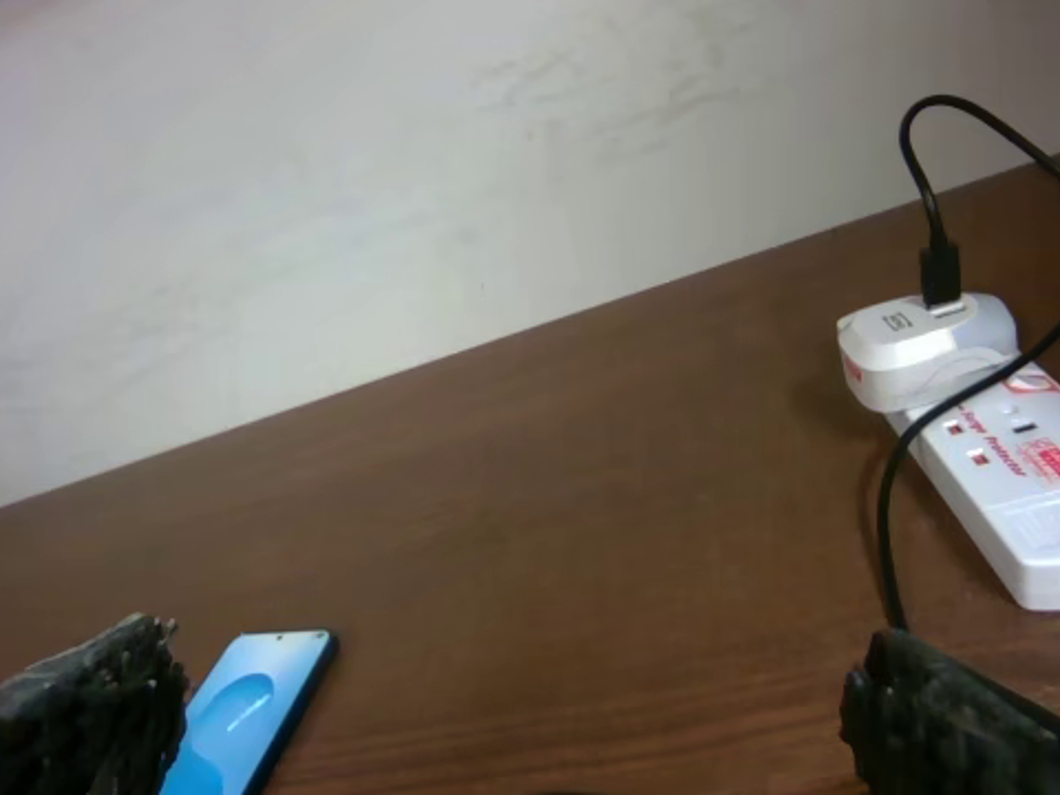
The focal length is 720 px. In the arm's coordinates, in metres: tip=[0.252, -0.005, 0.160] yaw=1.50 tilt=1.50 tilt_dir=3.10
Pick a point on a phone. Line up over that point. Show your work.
Phone: at (250, 703)
Spot straight below the gripper: below the picture
Gap right in the picture ≈ -0.207 m
Gap up in the picture ≈ 0.167 m
Picture right, in the arm's axes = (cos(yaw), sin(yaw)) = (cos(1.50), sin(1.50)) = (0.071, 0.997)
Picture up, in the arm's axes = (-sin(yaw), cos(yaw)) = (-0.997, 0.071)
Move = gap right · picture right + gap up · picture up = -0.207 · (0.071, 0.997) + 0.167 · (-0.997, 0.071) = (-0.181, -0.195) m
Target = tip + move = (0.252, -0.005) + (-0.181, -0.195) = (0.071, -0.200) m
Distance to move = √((-0.181)² + (-0.195)²) = 0.266 m
Already lined up (within 0.02 m)? 0.266 ≥ 0.02, so no
